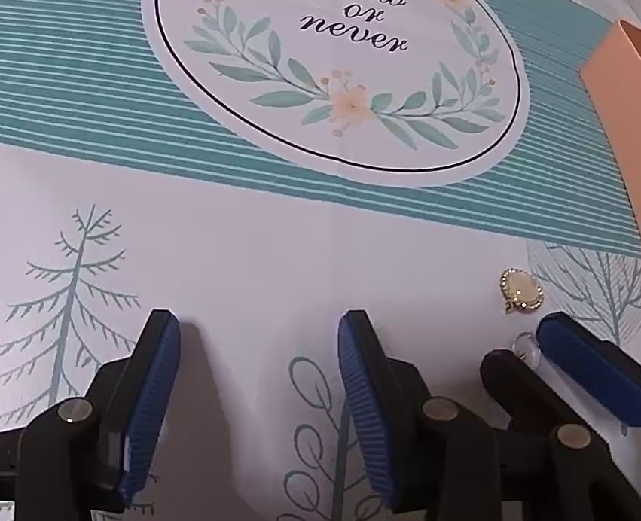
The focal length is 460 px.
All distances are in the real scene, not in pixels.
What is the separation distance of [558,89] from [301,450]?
23.3 centimetres

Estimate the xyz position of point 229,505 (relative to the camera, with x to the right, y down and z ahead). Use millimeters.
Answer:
(-23, 70, 116)

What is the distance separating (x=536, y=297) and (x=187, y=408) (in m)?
0.13

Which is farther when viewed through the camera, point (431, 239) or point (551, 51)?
point (551, 51)

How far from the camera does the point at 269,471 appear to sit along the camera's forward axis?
12.2 centimetres

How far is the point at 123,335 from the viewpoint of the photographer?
0.12 meters

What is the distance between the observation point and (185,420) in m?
0.12

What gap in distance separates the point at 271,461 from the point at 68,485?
73 mm

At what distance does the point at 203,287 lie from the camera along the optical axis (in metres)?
0.14

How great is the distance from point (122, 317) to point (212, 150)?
66 millimetres

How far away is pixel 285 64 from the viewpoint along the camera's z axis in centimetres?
17.8

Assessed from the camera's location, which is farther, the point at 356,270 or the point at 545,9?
the point at 545,9

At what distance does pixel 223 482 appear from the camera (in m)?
0.12

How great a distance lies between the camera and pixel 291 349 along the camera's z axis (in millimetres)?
137

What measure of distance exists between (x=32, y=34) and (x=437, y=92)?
7.21 inches

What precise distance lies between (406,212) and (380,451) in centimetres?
10.3

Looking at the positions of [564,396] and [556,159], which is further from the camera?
[556,159]

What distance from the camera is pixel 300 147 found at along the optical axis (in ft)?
0.54

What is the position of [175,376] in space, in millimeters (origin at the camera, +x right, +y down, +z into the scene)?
(-40, 34, 124)

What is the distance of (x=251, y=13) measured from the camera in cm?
18.5

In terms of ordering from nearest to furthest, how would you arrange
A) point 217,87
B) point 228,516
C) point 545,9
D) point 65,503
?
point 65,503 < point 228,516 < point 217,87 < point 545,9

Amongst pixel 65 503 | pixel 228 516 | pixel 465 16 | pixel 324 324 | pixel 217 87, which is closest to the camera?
pixel 65 503

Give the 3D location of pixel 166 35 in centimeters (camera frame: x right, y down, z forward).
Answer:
(-6.3, -9.3, 16.8)
